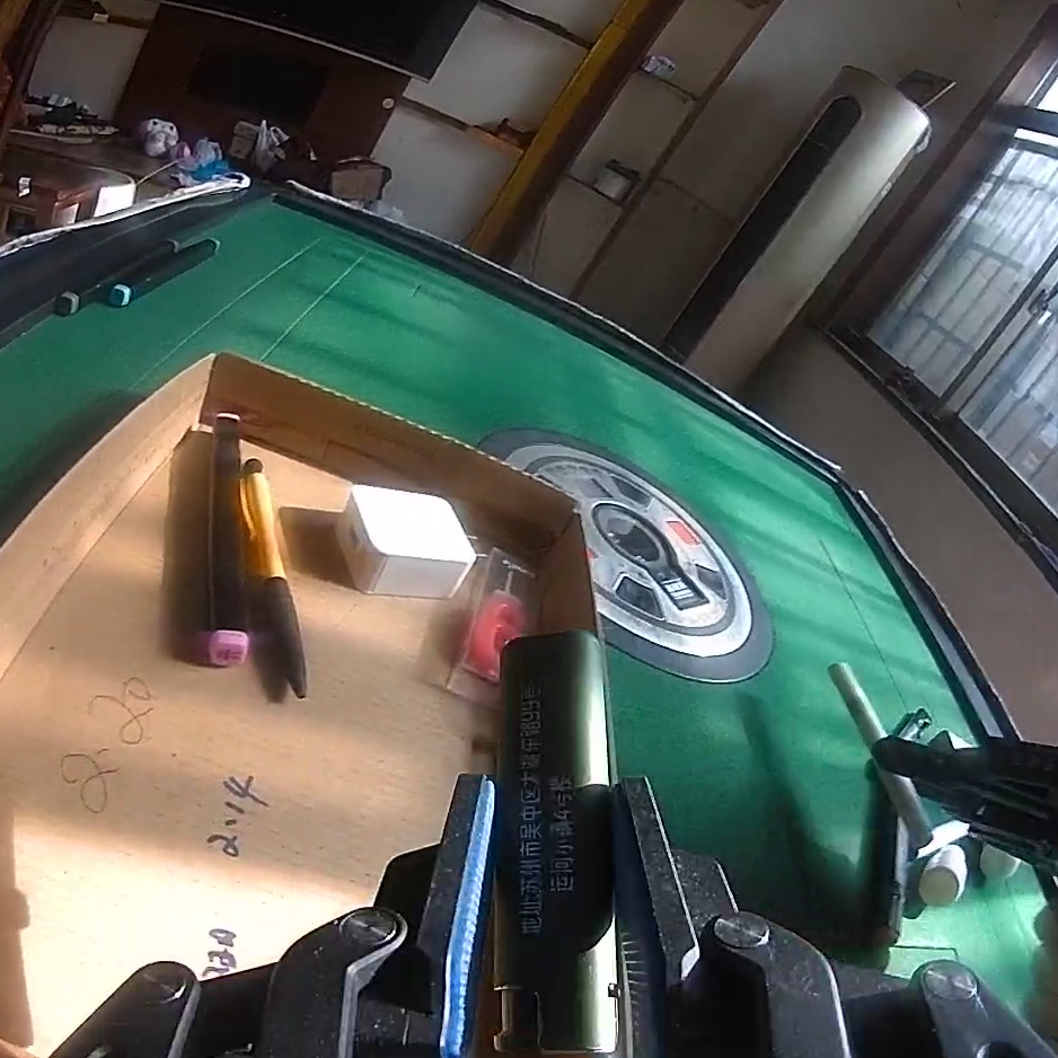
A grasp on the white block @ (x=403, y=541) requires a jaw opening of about 6.0 cm.
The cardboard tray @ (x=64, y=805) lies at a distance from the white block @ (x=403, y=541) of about 17.0 cm.
